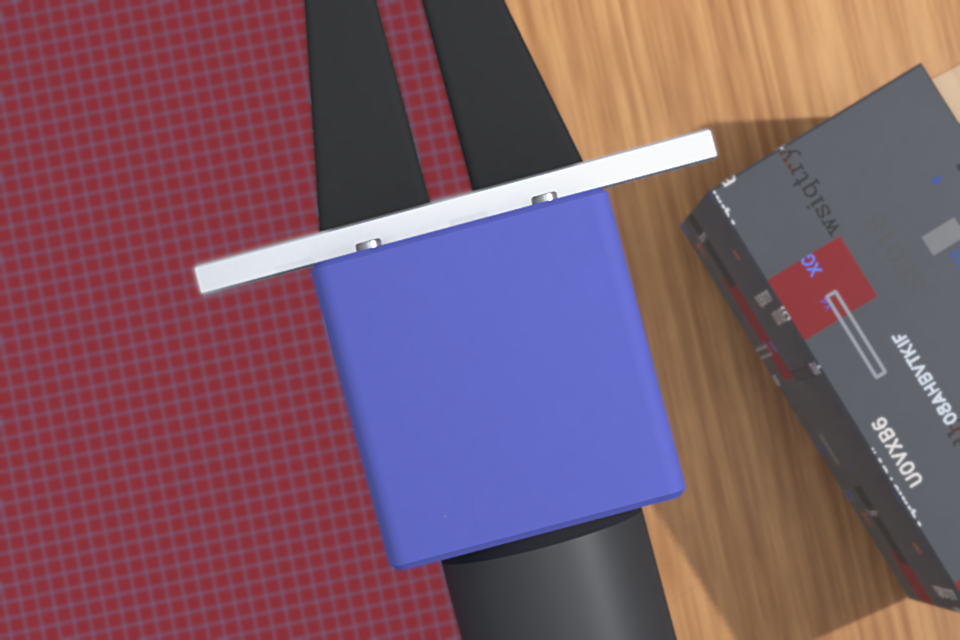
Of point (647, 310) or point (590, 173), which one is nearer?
point (590, 173)

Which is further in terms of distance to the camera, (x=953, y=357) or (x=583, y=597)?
(x=953, y=357)

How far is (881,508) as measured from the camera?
59.5 cm

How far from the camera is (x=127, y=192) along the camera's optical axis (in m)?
1.577

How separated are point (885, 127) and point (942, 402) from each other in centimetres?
7.3

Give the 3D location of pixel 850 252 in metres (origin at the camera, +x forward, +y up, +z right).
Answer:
(0.566, 0.018, 0.096)

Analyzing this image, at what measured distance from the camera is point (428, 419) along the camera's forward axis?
0.402 m

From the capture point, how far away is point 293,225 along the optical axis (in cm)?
157.6

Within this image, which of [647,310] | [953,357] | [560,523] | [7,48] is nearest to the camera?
[560,523]

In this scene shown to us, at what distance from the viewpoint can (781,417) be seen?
0.647m

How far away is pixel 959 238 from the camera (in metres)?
0.566

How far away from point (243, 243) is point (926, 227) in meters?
1.049

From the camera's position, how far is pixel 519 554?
407mm

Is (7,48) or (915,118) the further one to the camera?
(7,48)

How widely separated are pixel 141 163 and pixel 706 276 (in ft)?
3.233

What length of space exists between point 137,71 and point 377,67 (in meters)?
1.191

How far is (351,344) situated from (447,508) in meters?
0.035

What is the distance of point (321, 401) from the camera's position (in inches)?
61.68

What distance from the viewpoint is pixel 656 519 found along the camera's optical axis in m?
0.644

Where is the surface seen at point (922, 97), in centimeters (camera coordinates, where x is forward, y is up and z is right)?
(56.9, 5.8, 11.6)

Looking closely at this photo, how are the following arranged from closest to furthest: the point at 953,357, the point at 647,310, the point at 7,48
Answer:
the point at 953,357
the point at 647,310
the point at 7,48

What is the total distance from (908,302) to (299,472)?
1.033 meters

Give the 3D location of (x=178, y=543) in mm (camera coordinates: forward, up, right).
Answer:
(1559, -160, -216)
